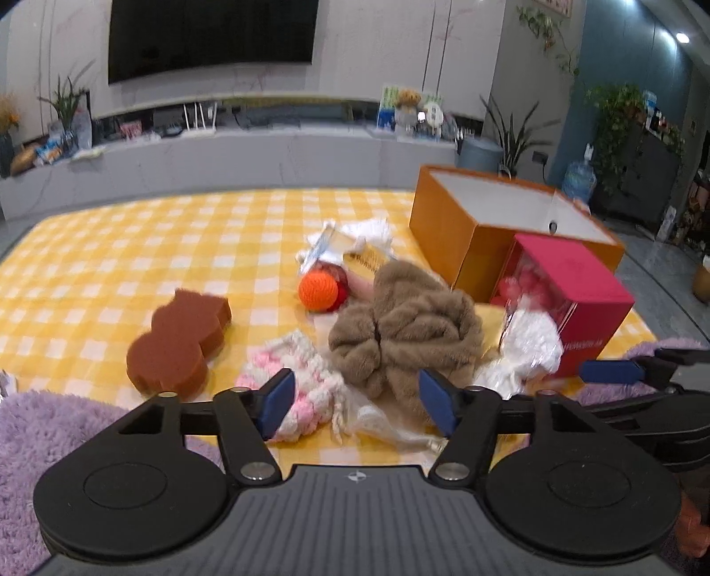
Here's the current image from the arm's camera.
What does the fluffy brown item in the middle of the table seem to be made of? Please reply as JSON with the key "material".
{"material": "plush fabric"}
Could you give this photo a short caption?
Robot gripper facing a cluttered table
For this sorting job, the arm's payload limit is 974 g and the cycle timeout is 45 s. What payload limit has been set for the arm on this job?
The payload limit is set to 974 g.
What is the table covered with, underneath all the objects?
A yellow and white checked cloth lies under the objects on the table.
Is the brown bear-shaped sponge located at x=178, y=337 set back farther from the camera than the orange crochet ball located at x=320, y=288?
no
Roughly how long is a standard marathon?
About 42.2 kilometres
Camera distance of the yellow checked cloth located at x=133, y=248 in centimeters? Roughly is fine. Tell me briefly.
Roughly 42 cm from the viewpoint.
